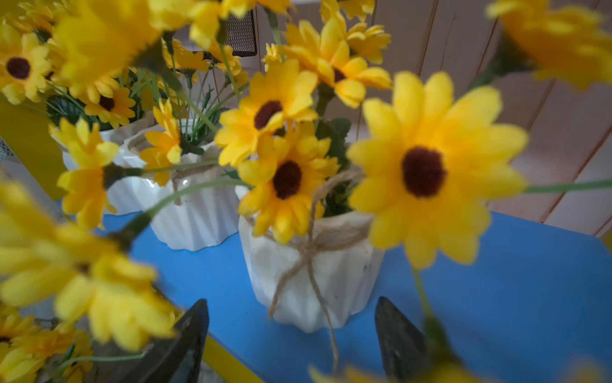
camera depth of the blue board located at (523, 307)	0.13 m
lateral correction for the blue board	right
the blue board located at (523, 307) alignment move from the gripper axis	right by 0.14 m, then down by 0.03 m
